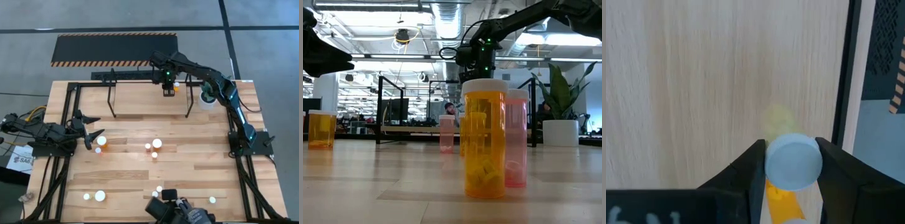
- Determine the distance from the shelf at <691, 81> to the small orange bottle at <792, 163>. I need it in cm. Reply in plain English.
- The vector from the shelf at <691, 81> to the small orange bottle at <792, 163> has a length of 9.9 centimeters.
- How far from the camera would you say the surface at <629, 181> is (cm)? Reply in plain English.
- The camera is separated from the surface at <629, 181> by 16.3 centimeters.
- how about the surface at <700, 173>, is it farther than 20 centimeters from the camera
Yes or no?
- no
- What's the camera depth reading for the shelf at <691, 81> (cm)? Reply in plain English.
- From the lens, the shelf at <691, 81> is about 14.7 centimeters away.
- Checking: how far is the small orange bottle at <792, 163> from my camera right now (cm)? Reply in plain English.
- The small orange bottle at <792, 163> is at a depth of 8.3 centimeters.
